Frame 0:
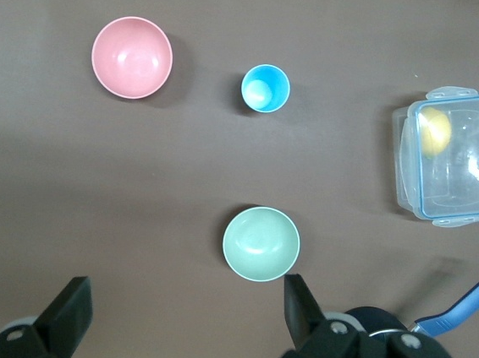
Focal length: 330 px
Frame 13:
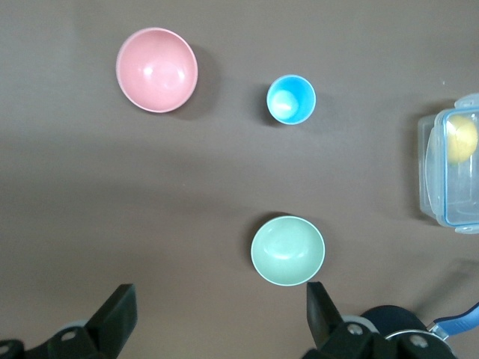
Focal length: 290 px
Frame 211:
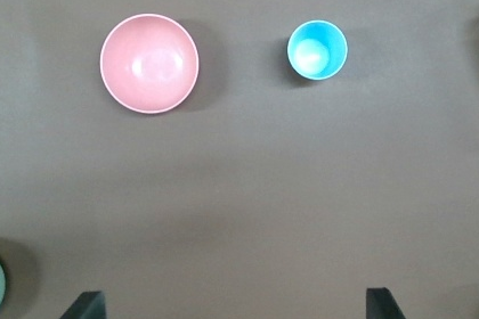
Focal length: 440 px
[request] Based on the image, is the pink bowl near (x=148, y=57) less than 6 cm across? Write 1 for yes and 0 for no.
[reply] 0
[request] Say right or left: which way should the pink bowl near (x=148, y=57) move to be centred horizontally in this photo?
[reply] right
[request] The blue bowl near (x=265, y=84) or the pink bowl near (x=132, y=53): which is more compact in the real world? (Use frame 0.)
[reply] the blue bowl
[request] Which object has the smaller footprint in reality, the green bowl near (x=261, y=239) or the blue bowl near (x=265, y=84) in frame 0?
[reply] the blue bowl
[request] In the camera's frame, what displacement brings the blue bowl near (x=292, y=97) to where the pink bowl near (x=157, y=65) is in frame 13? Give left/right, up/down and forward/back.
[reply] left: 24.2 cm; up: 5.5 cm; back: 0.6 cm
